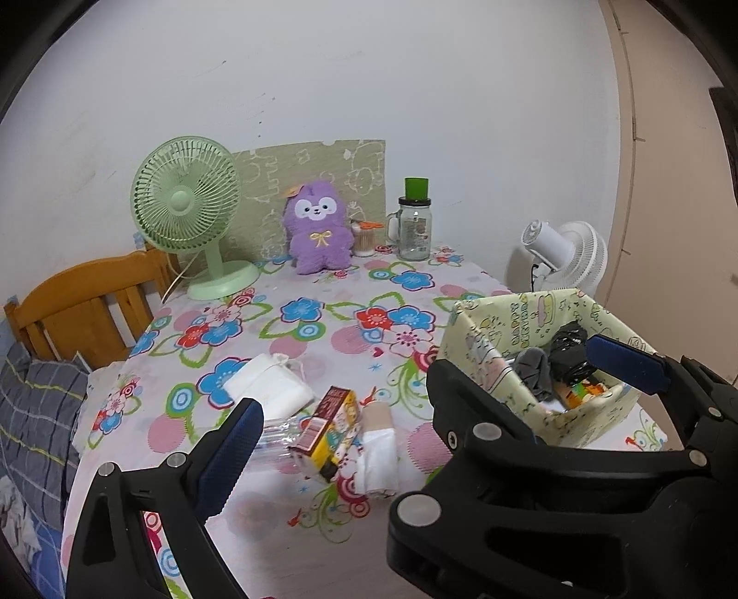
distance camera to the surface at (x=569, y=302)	0.299 metres.
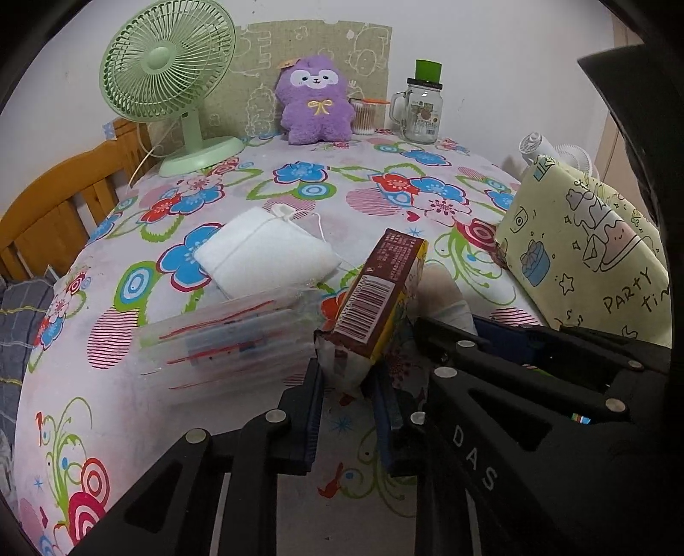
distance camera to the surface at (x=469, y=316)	0.127 metres.
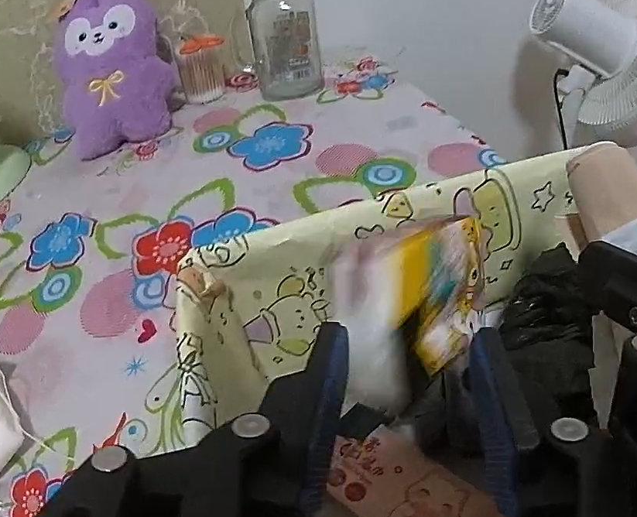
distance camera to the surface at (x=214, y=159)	0.447 metres.
